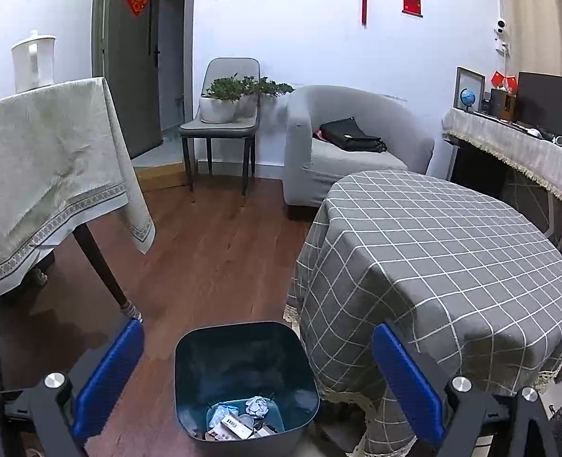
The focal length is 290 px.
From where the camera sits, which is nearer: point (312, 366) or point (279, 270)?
point (312, 366)

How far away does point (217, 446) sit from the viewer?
1.051 feet

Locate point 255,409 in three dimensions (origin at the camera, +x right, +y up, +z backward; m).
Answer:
(-0.053, -0.427, -0.579)

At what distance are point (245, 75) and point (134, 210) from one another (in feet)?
4.379

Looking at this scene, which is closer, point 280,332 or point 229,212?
point 280,332

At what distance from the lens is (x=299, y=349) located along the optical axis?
0.478 m

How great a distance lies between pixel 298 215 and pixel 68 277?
3.837 feet

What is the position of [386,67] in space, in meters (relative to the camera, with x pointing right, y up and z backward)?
(0.697, 1.032, -1.555)

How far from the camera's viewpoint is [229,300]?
95.1 centimetres

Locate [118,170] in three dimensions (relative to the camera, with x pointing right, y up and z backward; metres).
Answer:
(-0.339, 0.127, -0.528)

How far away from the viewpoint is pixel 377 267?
0.295 metres

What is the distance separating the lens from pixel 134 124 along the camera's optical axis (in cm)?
232.7

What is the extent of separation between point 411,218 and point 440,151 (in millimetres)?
1705

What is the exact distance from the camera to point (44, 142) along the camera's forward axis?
343 mm

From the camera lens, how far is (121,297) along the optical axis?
73.4cm

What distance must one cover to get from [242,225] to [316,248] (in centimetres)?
95.8

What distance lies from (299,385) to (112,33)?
2.653 meters

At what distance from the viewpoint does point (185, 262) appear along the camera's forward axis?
3.640 ft

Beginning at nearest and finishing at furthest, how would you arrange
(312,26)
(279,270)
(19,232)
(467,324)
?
(467,324), (19,232), (279,270), (312,26)

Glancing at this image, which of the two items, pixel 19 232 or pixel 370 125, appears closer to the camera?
pixel 19 232

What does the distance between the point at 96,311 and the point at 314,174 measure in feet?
3.497

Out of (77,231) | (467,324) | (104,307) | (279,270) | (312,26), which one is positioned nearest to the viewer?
(467,324)

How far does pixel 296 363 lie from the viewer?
1.668 ft
